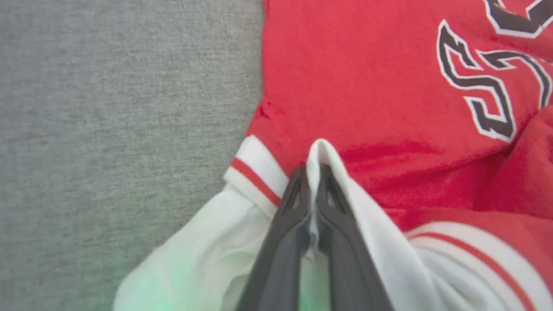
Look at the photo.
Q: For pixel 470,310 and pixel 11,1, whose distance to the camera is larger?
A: pixel 11,1
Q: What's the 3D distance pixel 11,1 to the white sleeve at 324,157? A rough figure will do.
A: 14cm
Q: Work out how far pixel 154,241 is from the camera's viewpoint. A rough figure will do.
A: 9cm
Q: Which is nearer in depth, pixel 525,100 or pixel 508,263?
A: pixel 508,263
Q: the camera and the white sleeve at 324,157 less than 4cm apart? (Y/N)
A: N
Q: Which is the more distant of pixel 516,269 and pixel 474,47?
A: pixel 474,47
